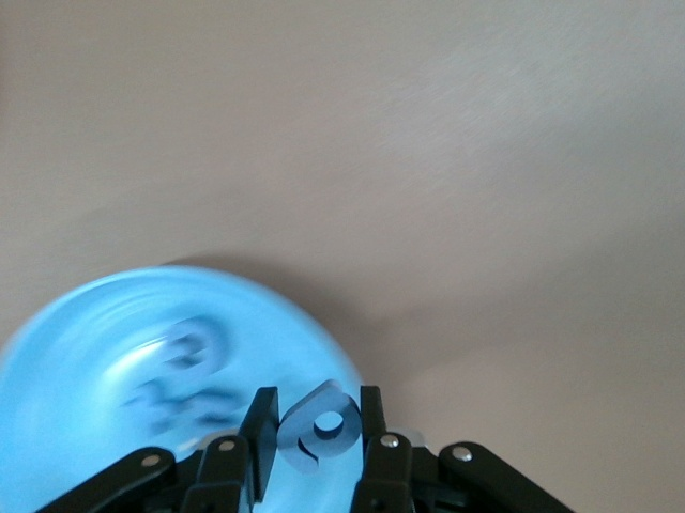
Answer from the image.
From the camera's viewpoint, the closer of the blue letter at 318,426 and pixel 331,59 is the blue letter at 318,426.
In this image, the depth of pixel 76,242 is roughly 22.0 cm.
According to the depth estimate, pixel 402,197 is 21.3 cm from the camera.
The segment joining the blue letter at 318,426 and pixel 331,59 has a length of 17.2 cm.
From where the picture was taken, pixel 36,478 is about 21.4 cm away.
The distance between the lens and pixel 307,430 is 14.8 cm.
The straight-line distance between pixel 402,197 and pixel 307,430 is 12.1 cm.
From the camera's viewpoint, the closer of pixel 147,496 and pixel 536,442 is pixel 147,496.
